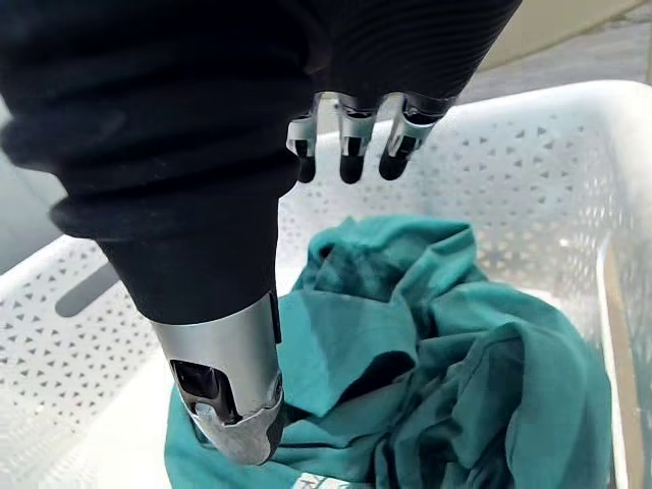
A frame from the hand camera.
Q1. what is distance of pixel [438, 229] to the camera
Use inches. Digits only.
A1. 8.8

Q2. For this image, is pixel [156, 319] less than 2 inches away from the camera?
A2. no

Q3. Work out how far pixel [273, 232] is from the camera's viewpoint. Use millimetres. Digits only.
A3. 64

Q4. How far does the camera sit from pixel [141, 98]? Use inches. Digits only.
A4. 1.6

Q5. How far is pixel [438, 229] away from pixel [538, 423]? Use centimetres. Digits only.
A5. 14.1

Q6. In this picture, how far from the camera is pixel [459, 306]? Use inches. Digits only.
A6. 7.4

